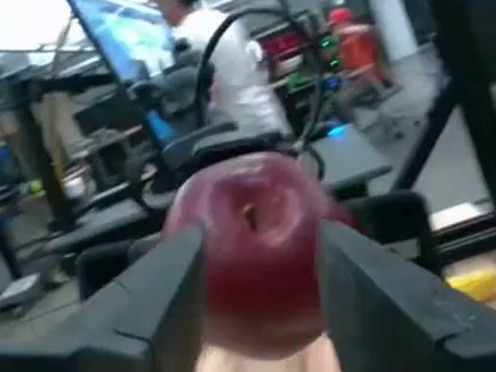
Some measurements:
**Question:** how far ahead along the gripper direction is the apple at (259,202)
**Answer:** Approx. 1.4 inches

